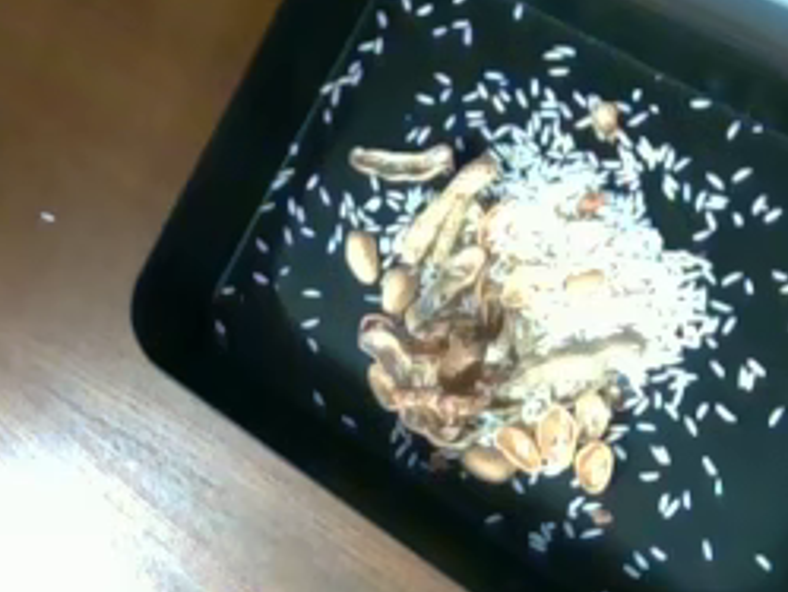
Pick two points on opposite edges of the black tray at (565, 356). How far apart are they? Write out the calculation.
Real size ≈ 20.0 cm
Endpoints: (431, 558), (757, 68)
Size in the image = sqrt((757 - 431)^2 + (558 - 68)^2) = 589 px
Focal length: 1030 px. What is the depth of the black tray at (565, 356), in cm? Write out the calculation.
Distance from the camera = focal length * real size / size in the image = 1030 * 20.0 / 589 = 35.0 cm
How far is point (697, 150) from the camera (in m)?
0.347
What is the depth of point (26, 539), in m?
0.441
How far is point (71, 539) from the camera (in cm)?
43.3
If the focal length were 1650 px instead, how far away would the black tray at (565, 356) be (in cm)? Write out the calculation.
Distance from the camera = focal length * real size / size in the image = 1650 * 20.0 / 589 = 56.0 cm
